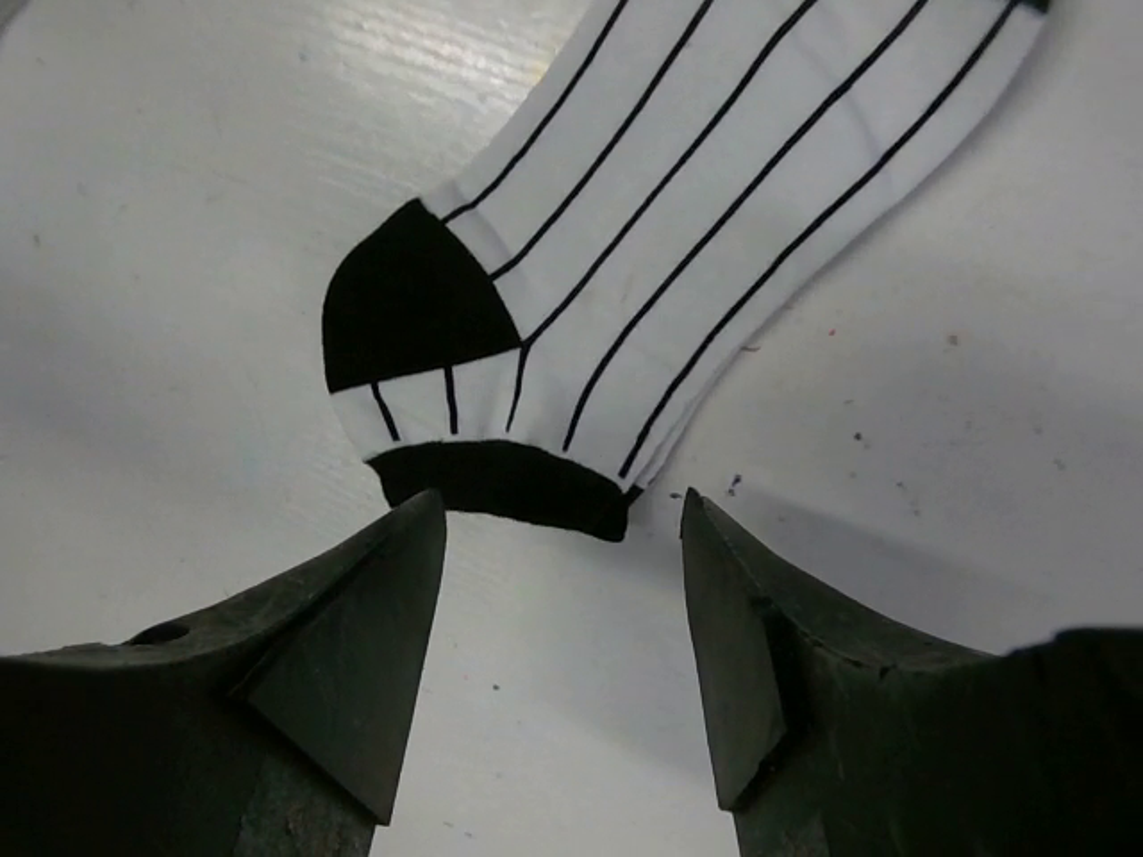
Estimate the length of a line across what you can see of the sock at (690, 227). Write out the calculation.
Physical span ≈ 8.1 cm
Endpoints: (534, 92), (780, 304)
Span in the image = √((780 - 534)² + (304 - 92)²) = 325 px
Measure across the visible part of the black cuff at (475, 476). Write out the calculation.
Physical span ≈ 7.1 cm
Endpoints: (372, 459), (629, 503)
Span in the image = √((629 - 372)² + (503 - 459)²) = 261 px
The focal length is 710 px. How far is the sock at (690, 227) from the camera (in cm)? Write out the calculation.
Distance = focal length · physical span / span in the image = 710 · 8.1 / 325 = 17.7 cm
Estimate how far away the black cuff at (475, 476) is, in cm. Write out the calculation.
Distance = focal length · physical span / span in the image = 710 · 7.1 / 261 = 19.3 cm
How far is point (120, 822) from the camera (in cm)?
5.4
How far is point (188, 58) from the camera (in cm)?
19.1
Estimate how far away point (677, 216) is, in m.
0.17
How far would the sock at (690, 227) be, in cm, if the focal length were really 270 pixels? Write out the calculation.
Distance = focal length · physical span / span in the image = 270 · 8.1 / 325 = 6.7 cm
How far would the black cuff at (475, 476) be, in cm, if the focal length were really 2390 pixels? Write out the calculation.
Distance = focal length · physical span / span in the image = 2390 · 7.1 / 261 = 65.0 cm
